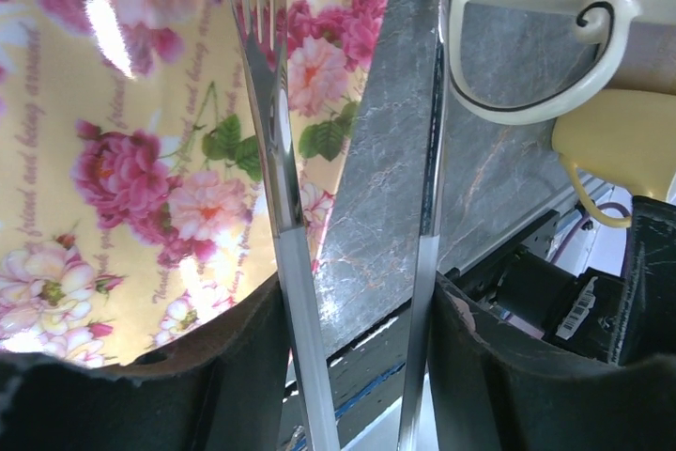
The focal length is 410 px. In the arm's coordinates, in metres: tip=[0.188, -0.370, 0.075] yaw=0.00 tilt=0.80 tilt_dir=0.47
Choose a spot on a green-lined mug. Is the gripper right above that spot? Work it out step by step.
Green-lined mug: pixel (606, 18)
Going straight down, the gripper lands at: (269, 217)
Error right in the image ≈ 0.093 m
Error up in the image ≈ 0.081 m
Image right, in the arm's axes = (cos(yaw), sin(yaw)) = (cos(0.00), sin(0.00)) = (1.000, 0.000)
Image up, in the arm's axes = (-sin(yaw), cos(yaw)) = (0.000, 1.000)
Move = error right · image right + error up · image up = 0.093 · (1.000, 0.000) + 0.081 · (0.000, 1.000) = (0.093, 0.081) m
Target = tip + move = (0.188, -0.370) + (0.093, 0.081) = (0.281, -0.289) m
Length of the move = √(0.093² + 0.081²) = 0.123 m
Lined up (within 0.02 m)? 0.123 ≥ 0.02, so no
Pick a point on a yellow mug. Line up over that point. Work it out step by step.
Yellow mug: pixel (633, 136)
Going straight down, the gripper lands at: (269, 217)
Error right in the image ≈ 0.290 m
Error up in the image ≈ -0.015 m (as if seen from straight overhead; perspective puts the point's pixel above the landing spot)
Image right, in the arm's axes = (cos(yaw), sin(yaw)) = (cos(0.00), sin(0.00)) = (1.000, 0.000)
Image up, in the arm's axes = (-sin(yaw), cos(yaw)) = (0.000, 1.000)
Move = error right · image right + error up · image up = 0.290 · (1.000, 0.000) + (-0.015) · (0.000, 1.000) = (0.290, -0.015) m
Target = tip + move = (0.188, -0.370) + (0.290, -0.015) = (0.478, -0.385) m
Length of the move = √(0.290² + (-0.015)²) = 0.290 m
Lined up before moving (within 0.02 m)? 0.290 ≥ 0.02, so no
